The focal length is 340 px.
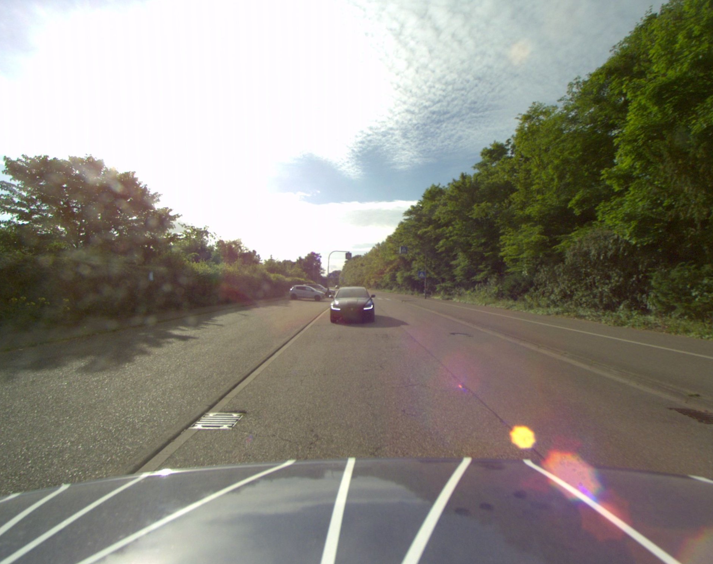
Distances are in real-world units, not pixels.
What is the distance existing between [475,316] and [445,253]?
61.4 ft

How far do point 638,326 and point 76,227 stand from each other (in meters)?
30.5

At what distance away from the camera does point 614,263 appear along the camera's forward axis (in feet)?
46.2

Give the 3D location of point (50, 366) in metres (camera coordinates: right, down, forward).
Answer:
(-5.96, 1.65, 6.57)

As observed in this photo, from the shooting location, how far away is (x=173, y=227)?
27092 mm

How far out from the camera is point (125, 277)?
13215mm

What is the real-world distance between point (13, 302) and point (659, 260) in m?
19.7

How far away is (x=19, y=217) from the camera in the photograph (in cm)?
1942

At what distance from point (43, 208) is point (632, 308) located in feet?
104

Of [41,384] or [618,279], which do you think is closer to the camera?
[41,384]

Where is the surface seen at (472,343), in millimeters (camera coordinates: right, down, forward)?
(3762, 2021, 11196)

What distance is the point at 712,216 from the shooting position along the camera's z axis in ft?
29.4

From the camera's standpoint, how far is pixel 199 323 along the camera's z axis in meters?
13.7

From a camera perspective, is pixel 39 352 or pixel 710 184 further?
pixel 710 184

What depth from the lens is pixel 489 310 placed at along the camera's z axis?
23.6m

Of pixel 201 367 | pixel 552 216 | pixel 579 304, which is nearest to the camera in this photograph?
pixel 201 367

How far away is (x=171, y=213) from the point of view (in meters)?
25.6

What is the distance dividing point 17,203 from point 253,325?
1600 cm

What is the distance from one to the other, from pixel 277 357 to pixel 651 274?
1323 cm

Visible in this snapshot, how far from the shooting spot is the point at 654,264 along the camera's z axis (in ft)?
40.5

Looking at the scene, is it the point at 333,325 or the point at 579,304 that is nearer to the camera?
the point at 333,325

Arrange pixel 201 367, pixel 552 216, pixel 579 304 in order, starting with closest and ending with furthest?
pixel 201 367 < pixel 579 304 < pixel 552 216

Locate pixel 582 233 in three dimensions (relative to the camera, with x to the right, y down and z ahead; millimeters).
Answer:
(13063, -2753, 20045)
